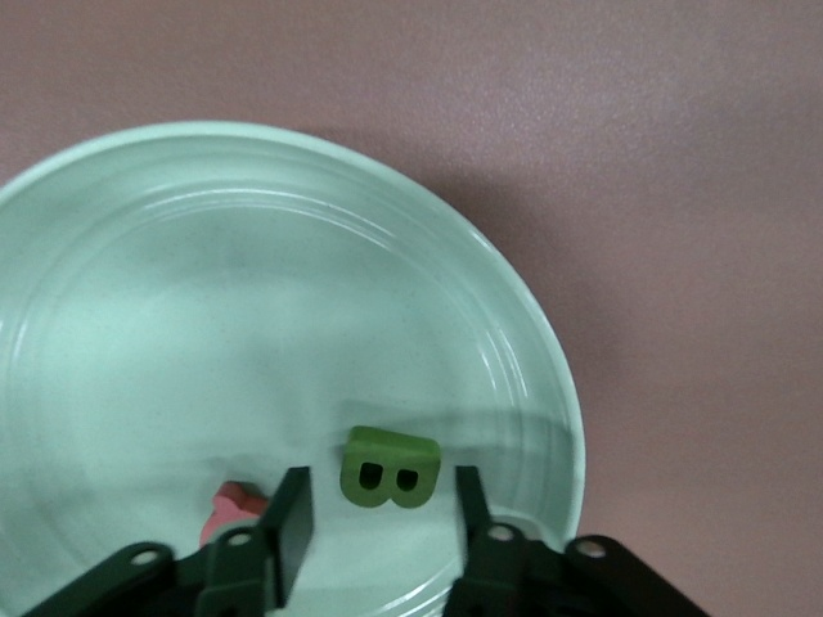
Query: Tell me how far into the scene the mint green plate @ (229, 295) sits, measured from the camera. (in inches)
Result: The camera is 6.0 in from the mint green plate @ (229, 295).
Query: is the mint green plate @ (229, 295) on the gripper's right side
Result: No.
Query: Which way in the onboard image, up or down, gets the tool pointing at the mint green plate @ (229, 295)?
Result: Nudge it up.
